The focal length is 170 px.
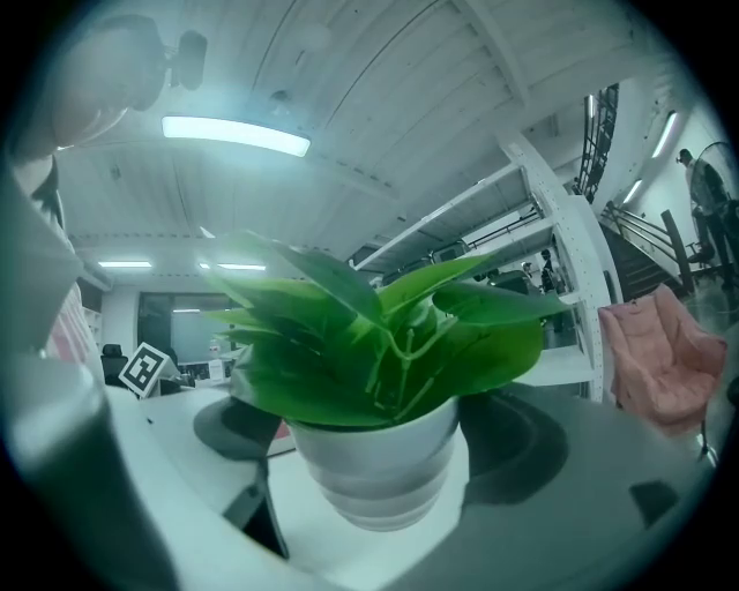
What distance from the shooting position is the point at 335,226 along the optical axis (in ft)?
10.56

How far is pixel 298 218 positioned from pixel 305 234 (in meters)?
0.54

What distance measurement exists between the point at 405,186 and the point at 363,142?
3.370ft

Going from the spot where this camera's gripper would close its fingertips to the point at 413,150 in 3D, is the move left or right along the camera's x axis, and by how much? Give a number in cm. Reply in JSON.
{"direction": "right", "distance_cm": 63.2}

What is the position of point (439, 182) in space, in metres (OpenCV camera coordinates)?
(1.192, -1.752, 2.398)

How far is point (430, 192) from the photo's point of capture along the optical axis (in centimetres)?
260.5

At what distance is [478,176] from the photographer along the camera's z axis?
2.23m

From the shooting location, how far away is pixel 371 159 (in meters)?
1.90

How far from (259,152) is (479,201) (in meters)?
2.28

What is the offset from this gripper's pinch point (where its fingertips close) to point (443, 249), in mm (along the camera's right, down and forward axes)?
(674, -418, 1269)

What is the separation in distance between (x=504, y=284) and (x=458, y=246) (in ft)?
1.50

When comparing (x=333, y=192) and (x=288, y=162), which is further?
(x=333, y=192)

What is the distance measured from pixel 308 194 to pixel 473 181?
2.66 m

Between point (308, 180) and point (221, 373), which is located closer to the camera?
point (308, 180)

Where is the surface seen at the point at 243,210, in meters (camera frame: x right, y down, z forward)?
(-1.860, -1.280, 2.258)

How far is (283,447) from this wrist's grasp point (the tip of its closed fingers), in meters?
0.53

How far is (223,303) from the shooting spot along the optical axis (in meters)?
4.34

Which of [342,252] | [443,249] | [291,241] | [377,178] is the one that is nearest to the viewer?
[443,249]

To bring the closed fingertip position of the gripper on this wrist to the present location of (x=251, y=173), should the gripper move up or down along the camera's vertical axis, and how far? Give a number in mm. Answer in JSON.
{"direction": "up", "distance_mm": 1534}

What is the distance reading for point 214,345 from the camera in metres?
3.78

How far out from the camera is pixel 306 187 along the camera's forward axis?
217.3cm

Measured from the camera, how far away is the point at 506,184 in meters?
0.97

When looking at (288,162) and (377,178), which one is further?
(377,178)

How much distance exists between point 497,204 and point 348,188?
1.93 metres

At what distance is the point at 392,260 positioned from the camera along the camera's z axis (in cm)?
211.7

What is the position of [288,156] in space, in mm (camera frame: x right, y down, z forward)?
(-872, -1582, 1635)

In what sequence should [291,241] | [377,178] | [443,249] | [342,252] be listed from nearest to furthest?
[443,249]
[377,178]
[291,241]
[342,252]
